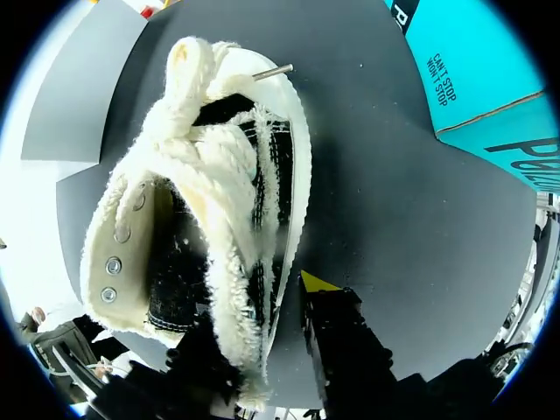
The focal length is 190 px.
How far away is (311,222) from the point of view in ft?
0.414

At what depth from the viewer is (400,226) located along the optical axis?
11.8 centimetres

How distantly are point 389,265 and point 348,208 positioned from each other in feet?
0.192

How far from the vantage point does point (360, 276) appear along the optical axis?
0.411ft

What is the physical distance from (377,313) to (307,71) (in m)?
0.210

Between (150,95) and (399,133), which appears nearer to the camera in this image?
(399,133)

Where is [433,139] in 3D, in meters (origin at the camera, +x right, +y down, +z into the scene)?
(0.127, -0.057, 0.107)

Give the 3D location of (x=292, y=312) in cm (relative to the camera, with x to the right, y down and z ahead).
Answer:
(0.9, 8.6, 13.4)

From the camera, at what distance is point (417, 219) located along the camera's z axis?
11.6 centimetres

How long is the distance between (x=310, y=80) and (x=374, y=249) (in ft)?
0.452

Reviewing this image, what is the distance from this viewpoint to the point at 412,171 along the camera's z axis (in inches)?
4.45

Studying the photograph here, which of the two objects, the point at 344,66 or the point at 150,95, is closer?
the point at 344,66

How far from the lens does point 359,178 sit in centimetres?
11.9

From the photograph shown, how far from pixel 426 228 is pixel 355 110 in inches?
4.27

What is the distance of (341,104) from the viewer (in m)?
0.116

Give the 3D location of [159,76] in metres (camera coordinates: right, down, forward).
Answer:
(-0.135, -0.146, 0.132)

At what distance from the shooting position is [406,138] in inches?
4.37

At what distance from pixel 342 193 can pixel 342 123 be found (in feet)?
0.166

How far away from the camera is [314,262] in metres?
0.128

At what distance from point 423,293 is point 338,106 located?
178mm
